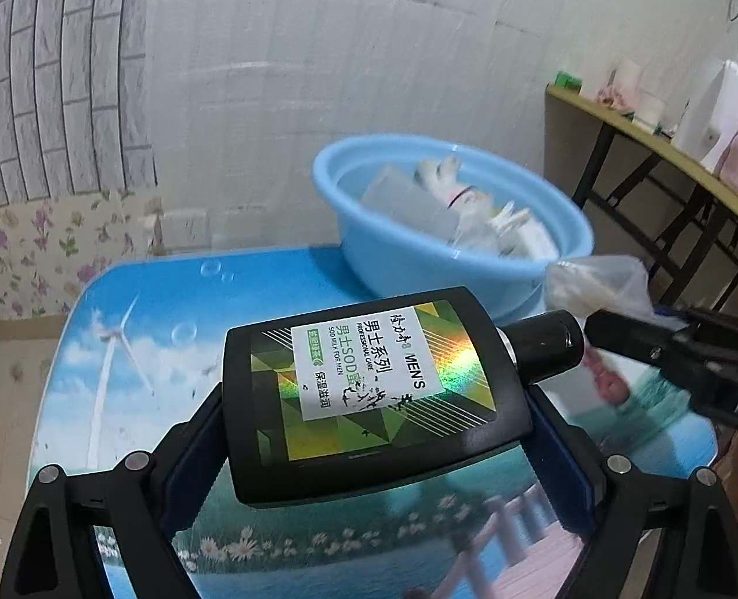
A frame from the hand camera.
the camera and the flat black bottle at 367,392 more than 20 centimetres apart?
No
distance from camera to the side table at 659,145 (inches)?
Approx. 17.6 inches
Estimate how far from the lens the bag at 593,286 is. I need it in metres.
Approx. 0.148 metres
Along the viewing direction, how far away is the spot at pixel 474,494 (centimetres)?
Approx. 18.6 centimetres
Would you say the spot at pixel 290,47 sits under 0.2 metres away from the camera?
No
